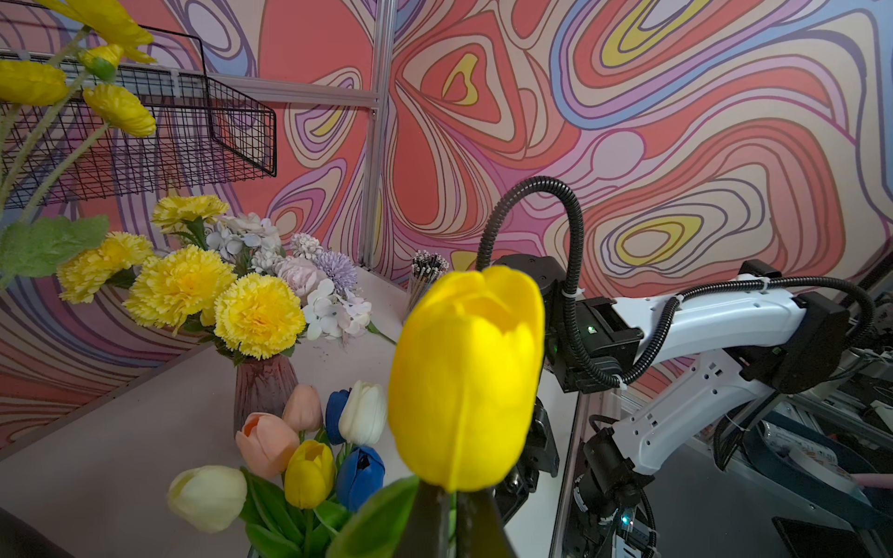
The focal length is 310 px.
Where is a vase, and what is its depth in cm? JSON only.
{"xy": [265, 378], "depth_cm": 42.1}
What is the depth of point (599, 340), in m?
0.305
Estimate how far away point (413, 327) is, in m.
0.071
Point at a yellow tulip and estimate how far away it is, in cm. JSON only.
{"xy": [311, 466], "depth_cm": 20.2}
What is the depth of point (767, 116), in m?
0.495
